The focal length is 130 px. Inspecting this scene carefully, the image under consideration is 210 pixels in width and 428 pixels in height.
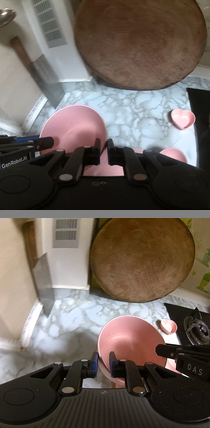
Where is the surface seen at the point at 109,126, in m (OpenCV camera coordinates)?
(0.012, 0.064, 0.362)

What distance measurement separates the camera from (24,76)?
0.327 m

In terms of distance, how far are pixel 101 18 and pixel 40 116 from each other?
1.181 feet

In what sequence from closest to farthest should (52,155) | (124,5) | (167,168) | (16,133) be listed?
(167,168) < (52,155) < (124,5) < (16,133)

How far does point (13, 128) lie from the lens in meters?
0.350

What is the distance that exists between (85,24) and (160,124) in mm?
339

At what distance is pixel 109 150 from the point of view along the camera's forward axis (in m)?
0.104

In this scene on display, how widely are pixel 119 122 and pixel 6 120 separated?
0.385 meters

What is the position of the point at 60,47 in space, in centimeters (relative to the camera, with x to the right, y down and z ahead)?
(-14.3, -19.1, 36.3)

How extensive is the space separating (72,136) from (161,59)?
31.2 centimetres

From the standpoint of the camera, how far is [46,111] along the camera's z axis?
424 mm

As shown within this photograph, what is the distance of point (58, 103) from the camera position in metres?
0.471

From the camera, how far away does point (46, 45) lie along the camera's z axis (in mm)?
365

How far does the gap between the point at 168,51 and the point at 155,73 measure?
0.089 meters

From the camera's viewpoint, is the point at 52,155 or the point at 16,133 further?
the point at 16,133

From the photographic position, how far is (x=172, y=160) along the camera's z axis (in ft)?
0.226

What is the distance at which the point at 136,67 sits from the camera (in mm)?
362

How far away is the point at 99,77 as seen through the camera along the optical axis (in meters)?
0.516

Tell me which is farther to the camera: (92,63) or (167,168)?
(92,63)

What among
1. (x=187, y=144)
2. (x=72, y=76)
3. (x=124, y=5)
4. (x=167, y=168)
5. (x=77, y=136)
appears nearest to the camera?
(x=167, y=168)

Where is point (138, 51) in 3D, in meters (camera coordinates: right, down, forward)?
(0.092, -0.149, 0.319)

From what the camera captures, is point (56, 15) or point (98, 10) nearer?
point (98, 10)

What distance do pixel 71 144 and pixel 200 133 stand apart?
1.105 feet
